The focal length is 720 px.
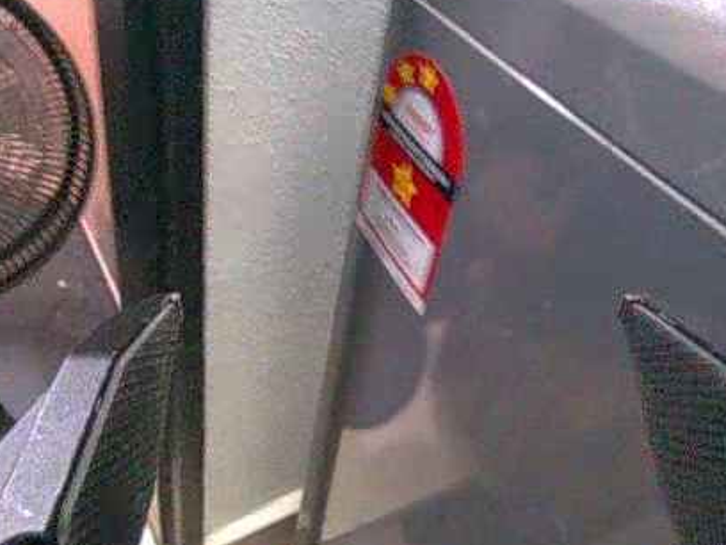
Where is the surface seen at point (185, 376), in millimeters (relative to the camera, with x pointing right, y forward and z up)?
(-143, 583, -83)

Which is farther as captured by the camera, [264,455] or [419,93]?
[264,455]

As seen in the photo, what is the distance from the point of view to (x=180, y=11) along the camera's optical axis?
0.399m

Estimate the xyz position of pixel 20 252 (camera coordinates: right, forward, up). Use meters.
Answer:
(-0.315, 0.647, 0.019)

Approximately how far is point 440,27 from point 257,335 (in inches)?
14.91

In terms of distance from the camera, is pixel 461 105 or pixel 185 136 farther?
pixel 185 136

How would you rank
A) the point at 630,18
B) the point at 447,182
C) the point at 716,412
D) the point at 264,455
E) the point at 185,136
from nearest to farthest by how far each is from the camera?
the point at 716,412
the point at 630,18
the point at 447,182
the point at 185,136
the point at 264,455

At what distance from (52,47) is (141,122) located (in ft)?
0.747

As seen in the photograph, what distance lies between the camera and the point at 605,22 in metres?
0.217

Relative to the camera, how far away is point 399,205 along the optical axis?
0.340m

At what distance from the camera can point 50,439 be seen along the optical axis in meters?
0.075

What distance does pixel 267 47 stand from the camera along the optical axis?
0.449 meters

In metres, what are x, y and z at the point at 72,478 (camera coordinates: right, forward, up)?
(-0.029, 0.072, -0.020)

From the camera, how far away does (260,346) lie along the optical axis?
621 millimetres

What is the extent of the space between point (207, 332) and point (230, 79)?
212 mm

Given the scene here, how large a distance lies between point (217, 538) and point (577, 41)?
68.4 centimetres

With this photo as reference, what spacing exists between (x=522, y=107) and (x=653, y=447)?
16.6 centimetres

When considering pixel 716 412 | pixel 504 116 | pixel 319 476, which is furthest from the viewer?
pixel 319 476

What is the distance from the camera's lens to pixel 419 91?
1.007 feet

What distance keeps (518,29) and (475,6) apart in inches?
1.02

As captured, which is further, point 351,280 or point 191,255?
point 191,255

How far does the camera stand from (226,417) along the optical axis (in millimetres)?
654

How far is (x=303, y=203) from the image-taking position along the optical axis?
547 millimetres
